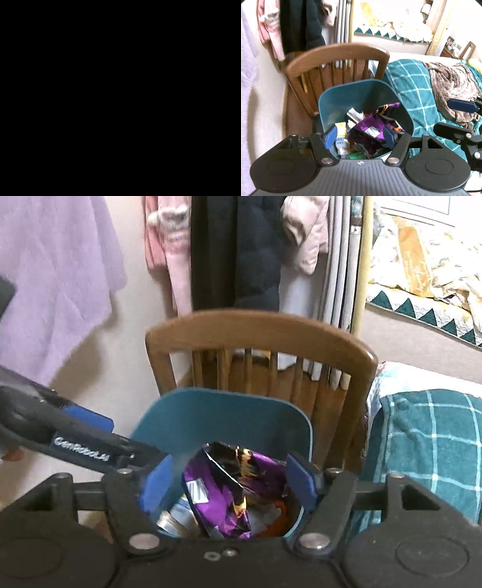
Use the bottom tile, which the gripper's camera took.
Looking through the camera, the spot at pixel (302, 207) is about 73.4 centimetres away.
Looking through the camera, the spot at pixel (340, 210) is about 88.1 centimetres away.
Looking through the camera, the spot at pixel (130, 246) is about 85.0 centimetres away.
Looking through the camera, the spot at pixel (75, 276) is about 47.7 centimetres away.
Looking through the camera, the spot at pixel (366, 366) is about 45.5 centimetres away.
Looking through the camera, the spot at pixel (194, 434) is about 38.3 centimetres away.
